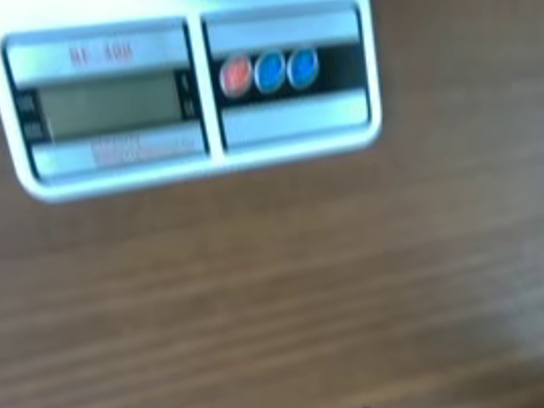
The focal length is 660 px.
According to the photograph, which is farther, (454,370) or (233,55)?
(454,370)

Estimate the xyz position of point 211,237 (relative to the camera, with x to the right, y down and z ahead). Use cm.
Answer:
(-2.5, 1.5, 30.0)

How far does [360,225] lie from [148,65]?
0.388 feet

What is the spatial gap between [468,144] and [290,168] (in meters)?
0.092

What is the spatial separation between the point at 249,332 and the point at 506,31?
195 millimetres

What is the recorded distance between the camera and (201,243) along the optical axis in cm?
29.9

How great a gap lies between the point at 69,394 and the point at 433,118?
20.6cm

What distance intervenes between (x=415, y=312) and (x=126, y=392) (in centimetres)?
13.9

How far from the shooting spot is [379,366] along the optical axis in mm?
319

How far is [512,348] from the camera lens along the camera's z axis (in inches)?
13.12

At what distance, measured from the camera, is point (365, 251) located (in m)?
0.314

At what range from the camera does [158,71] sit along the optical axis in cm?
27.2

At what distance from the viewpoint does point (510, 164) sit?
0.325m

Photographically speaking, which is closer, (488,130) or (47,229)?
(47,229)

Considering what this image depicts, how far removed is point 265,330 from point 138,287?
6.0 cm

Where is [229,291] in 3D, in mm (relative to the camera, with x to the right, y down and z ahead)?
(-18, 40, 303)

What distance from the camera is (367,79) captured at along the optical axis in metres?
0.290

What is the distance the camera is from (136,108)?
0.273m

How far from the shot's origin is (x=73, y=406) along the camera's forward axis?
295 millimetres

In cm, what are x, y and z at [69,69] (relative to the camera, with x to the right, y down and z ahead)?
(-7.5, -5.1, 26.5)
